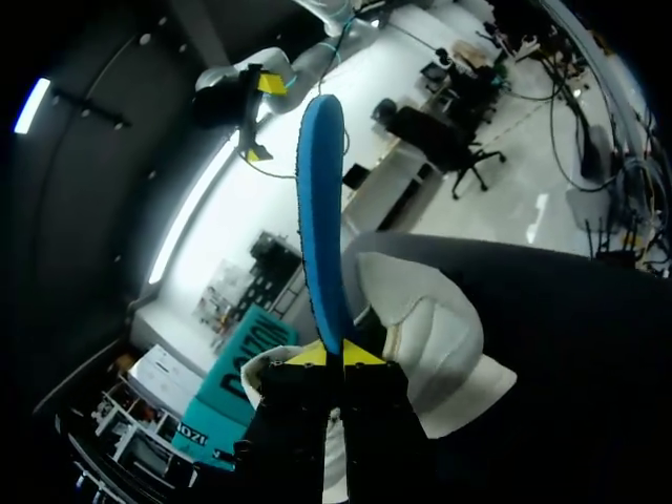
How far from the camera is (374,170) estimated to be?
2.384m

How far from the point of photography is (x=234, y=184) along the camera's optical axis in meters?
2.860

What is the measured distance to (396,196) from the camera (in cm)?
315.9

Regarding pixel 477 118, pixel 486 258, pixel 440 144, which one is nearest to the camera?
pixel 486 258

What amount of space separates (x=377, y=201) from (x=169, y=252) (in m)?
3.199

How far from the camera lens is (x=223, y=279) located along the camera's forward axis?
2738 millimetres

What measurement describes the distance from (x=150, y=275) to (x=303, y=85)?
3294 millimetres

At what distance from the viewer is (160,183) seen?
2360 mm

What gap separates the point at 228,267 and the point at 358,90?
134.86 inches

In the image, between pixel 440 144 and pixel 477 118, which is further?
pixel 477 118

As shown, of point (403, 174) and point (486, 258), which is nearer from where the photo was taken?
point (486, 258)

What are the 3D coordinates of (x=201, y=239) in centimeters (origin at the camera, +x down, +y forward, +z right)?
(-27.1, 291.8, -206.1)

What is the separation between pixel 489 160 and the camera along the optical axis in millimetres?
1641

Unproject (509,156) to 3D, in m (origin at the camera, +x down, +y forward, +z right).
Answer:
(-0.882, 1.350, 1.513)

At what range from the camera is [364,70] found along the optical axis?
276.3 cm

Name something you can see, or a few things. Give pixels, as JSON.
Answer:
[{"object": "insole", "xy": [321, 200]}, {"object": "shoe", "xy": [425, 345]}]

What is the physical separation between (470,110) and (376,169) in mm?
1926

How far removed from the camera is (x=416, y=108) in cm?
289.9
